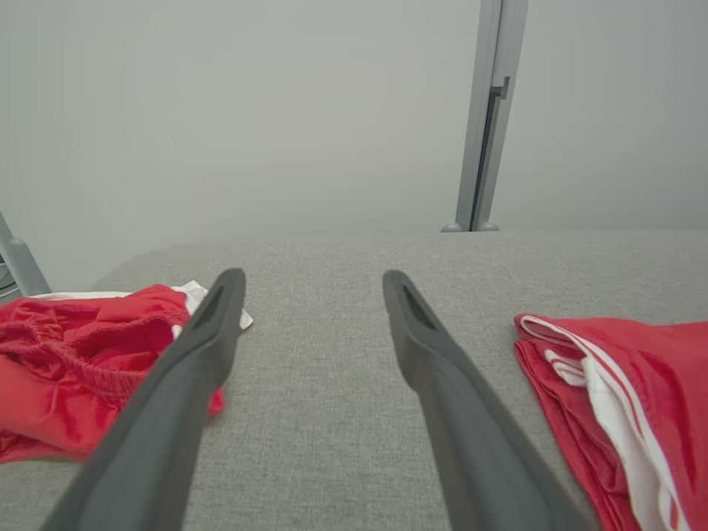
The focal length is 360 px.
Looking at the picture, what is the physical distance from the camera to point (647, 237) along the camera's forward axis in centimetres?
40.8

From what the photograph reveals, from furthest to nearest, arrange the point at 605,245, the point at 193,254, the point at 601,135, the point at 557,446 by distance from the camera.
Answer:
the point at 601,135 > the point at 193,254 > the point at 605,245 > the point at 557,446

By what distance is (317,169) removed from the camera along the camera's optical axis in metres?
0.668

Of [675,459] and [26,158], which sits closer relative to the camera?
[675,459]

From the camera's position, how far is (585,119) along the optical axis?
0.618 m

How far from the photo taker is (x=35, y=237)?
0.745 meters

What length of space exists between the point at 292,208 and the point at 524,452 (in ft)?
2.234

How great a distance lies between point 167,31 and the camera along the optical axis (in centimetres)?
54.2

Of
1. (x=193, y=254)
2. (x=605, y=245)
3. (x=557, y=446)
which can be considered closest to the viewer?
(x=557, y=446)

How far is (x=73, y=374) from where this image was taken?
0.200 meters

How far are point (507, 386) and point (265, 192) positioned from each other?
576mm

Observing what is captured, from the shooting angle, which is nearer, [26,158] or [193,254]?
[193,254]

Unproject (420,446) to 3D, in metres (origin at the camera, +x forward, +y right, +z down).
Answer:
(0.203, 0.036, 0.100)

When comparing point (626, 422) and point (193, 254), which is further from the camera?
point (193, 254)

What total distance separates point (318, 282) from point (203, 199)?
0.467 m

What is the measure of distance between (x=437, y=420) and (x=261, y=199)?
0.677m

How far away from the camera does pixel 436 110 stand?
615 mm

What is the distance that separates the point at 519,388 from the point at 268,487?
0.522 ft

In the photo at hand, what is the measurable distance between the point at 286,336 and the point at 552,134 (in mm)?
597

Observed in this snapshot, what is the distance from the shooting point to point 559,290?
315mm

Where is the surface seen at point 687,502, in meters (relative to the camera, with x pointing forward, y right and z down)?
(0.155, 0.140, 0.100)

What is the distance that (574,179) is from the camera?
675 millimetres

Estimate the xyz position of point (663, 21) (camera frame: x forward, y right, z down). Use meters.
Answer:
(0.537, 0.462, -0.365)
